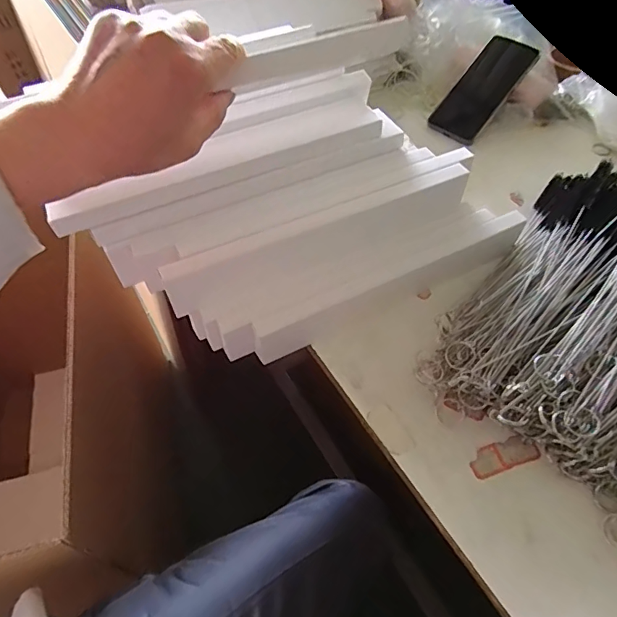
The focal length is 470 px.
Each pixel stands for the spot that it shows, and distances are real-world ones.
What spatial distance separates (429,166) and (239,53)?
0.223 metres

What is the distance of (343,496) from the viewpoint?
1.856 ft

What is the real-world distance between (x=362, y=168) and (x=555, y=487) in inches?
13.05

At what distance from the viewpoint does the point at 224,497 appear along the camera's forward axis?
3.254 feet

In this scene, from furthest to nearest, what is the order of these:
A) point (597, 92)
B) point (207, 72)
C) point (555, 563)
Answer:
1. point (597, 92)
2. point (555, 563)
3. point (207, 72)

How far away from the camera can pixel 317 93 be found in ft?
1.492

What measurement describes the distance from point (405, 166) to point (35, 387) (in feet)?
3.047

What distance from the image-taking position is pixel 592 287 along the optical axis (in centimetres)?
42.7

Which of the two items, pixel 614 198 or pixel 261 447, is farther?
pixel 261 447

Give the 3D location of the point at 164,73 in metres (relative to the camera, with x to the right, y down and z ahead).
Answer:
(-0.086, -0.141, 0.280)

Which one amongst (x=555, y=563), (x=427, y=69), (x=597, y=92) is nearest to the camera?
(x=555, y=563)

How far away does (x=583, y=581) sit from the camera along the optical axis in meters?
0.340

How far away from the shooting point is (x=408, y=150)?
48.0 cm

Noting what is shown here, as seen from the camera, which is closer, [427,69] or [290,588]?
[290,588]

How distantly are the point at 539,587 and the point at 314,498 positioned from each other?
11.11 inches

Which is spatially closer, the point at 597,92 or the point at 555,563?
the point at 555,563

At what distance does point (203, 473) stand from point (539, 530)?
2.552 ft

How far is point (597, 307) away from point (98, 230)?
437mm

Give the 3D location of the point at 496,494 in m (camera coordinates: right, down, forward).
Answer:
(0.152, 0.151, 0.378)

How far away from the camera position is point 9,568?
0.429m

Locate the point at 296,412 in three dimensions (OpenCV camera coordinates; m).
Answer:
(-0.026, 0.223, 1.005)

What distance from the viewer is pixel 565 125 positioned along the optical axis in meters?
0.661

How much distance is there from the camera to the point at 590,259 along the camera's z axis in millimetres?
447
